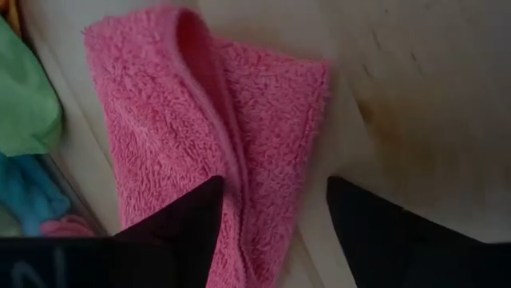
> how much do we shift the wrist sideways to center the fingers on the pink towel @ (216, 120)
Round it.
3 cm to the left
